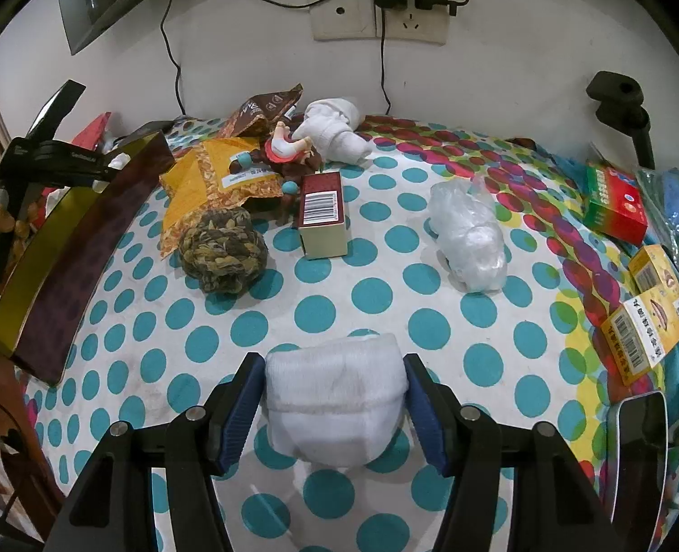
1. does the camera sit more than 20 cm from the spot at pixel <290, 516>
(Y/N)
N
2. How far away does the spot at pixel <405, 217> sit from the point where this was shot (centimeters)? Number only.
20.5
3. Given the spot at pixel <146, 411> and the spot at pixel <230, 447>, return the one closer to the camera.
spot at pixel <230, 447>
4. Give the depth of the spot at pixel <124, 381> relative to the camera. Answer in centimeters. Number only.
13.7
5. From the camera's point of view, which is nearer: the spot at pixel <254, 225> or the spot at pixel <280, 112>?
spot at pixel <254, 225>
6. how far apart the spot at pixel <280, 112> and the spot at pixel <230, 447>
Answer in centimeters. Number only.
34.5
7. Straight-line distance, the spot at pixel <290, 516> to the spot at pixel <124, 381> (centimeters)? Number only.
13.8
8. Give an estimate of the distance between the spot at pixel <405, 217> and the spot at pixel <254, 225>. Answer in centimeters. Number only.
12.0
